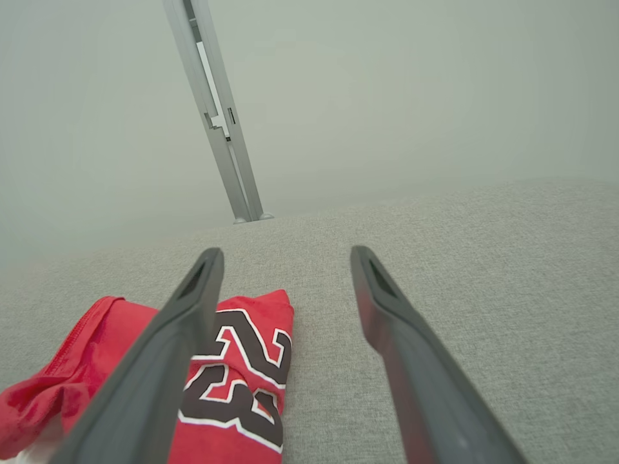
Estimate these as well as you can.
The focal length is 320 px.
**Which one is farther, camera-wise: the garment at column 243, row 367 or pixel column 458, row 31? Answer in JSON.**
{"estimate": "pixel column 458, row 31"}

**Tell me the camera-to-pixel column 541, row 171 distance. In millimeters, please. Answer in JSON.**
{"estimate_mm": 748}

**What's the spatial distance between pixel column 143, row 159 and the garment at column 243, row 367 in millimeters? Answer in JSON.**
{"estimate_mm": 692}

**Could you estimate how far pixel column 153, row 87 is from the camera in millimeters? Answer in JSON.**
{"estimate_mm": 650}

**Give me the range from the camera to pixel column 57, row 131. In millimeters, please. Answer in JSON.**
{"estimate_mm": 691}

